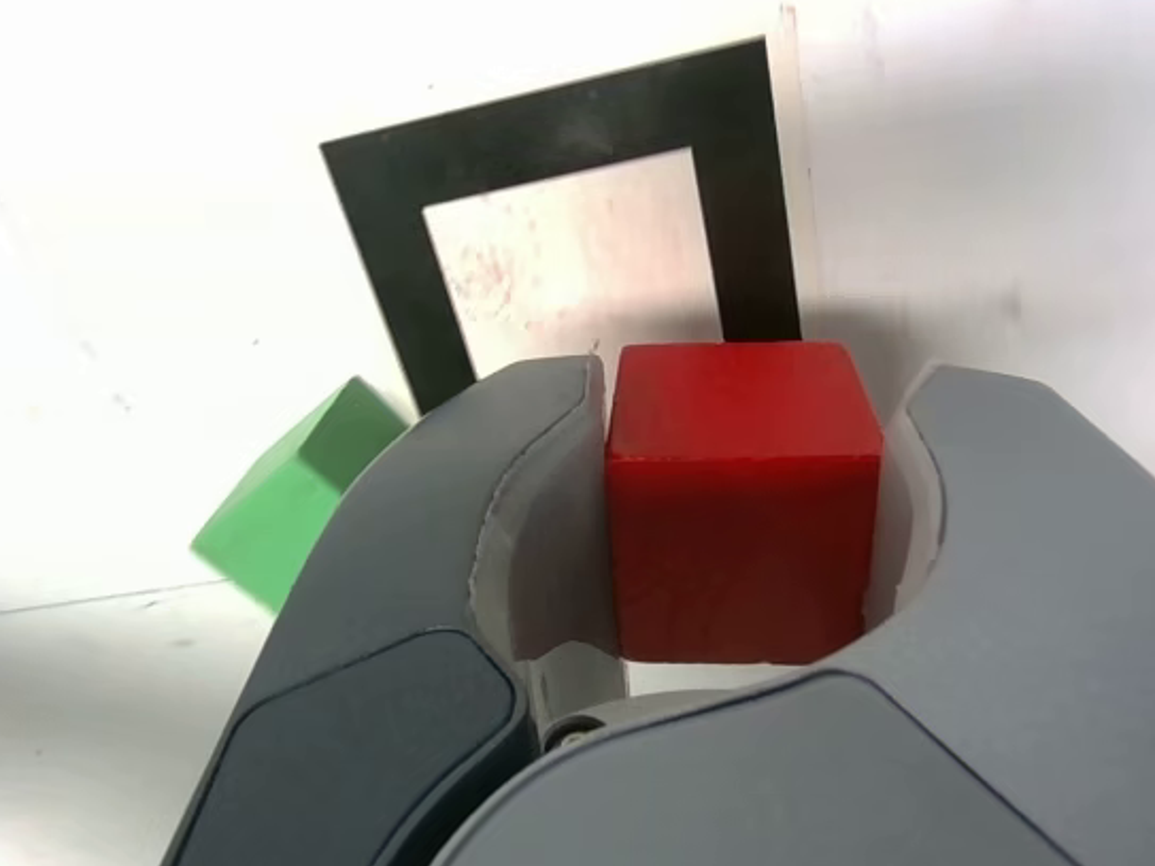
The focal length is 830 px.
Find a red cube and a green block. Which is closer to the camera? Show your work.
Red cube: pixel (743, 462), depth ≈ 11.5 cm
Green block: pixel (264, 526), depth ≈ 18.4 cm
Compare the depths: 11.5 < 18.4
Answer: red cube
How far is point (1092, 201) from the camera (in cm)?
17.8
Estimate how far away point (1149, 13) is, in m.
0.16
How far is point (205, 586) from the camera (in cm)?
24.7
